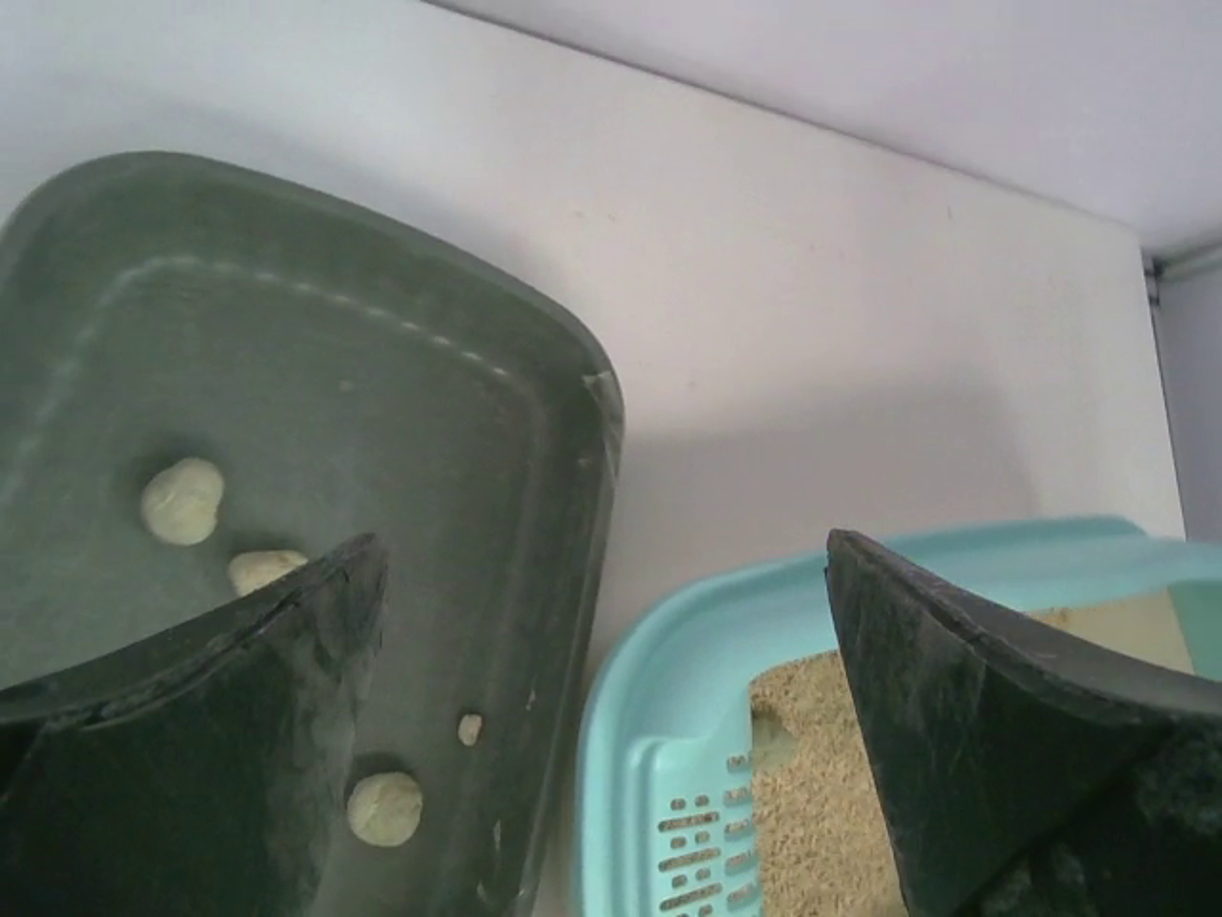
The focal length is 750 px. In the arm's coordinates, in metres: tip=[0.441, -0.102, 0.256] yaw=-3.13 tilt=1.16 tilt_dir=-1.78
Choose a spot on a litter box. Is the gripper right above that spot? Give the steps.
Litter box: pixel (663, 782)
Spot straight below the gripper: (388, 599)
Error right in the picture ≈ 0.091 m
Error up in the picture ≈ -0.073 m
Picture right, in the arm's axes = (cos(yaw), sin(yaw)) = (cos(-3.13), sin(-3.13)) = (-1.000, -0.012)
Picture up, in the arm's axes = (-sin(yaw), cos(yaw)) = (0.012, -1.000)
Move = error right × picture right + error up × picture up = 0.091 × (-1.000, -0.012) + (-0.073) × (0.012, -1.000) = (-0.092, 0.072) m
Target = tip + move = (0.441, -0.102) + (-0.092, 0.072) = (0.349, -0.030) m
Distance to move = √((-0.092)² + 0.072²) = 0.117 m
Lined up (within 0.02 m)? 0.117 ≥ 0.02, so no
